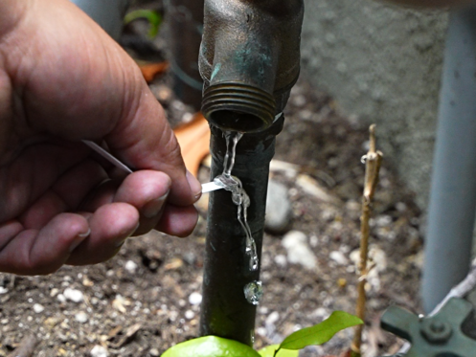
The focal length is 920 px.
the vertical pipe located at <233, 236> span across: 2 centimeters
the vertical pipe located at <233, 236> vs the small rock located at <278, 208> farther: The small rock
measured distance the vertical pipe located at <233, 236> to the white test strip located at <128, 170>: 4 centimeters
